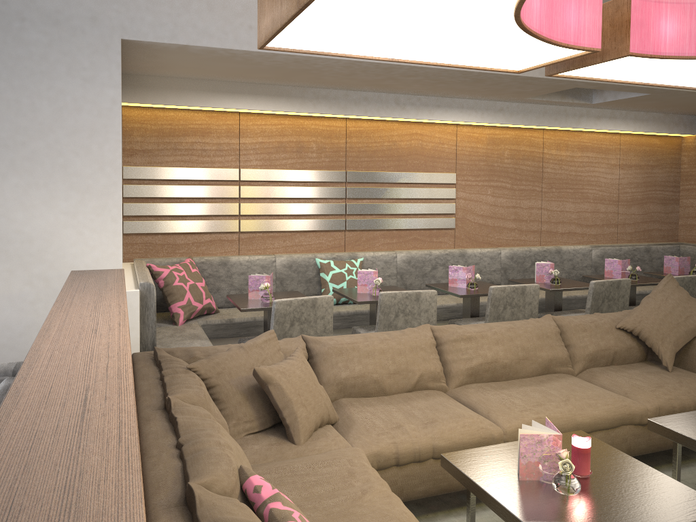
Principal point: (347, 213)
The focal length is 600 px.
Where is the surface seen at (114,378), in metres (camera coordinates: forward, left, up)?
(1.20, 0.47, -0.33)

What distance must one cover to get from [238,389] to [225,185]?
2.53 metres

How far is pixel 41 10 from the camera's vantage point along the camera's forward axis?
3.08m

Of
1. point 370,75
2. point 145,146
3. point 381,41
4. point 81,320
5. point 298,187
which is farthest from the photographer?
point 298,187

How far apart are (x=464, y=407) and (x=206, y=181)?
9.04 feet

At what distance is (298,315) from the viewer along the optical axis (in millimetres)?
3433

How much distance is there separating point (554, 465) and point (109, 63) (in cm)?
283

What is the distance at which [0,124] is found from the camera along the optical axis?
3.04m

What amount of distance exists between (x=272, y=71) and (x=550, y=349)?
2.50 metres

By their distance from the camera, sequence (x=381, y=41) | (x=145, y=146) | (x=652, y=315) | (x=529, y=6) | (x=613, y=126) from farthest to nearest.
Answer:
(x=613, y=126) → (x=145, y=146) → (x=652, y=315) → (x=381, y=41) → (x=529, y=6)

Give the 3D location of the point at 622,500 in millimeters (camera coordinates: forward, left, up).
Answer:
(1908, -871, -911)

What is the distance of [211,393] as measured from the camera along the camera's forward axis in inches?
95.0

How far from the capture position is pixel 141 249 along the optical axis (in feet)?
14.9

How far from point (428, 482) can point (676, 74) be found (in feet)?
6.70

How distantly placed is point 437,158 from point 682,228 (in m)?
3.06

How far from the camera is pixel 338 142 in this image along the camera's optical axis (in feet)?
16.6

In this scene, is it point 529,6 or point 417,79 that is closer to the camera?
point 529,6

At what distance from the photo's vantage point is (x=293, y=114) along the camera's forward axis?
487 cm

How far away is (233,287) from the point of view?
4.61m

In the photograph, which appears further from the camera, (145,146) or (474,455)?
(145,146)

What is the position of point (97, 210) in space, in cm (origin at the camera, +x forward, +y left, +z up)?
(322, 134, 2)

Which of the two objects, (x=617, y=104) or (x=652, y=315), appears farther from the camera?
(x=617, y=104)

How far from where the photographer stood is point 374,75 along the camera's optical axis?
13.8ft
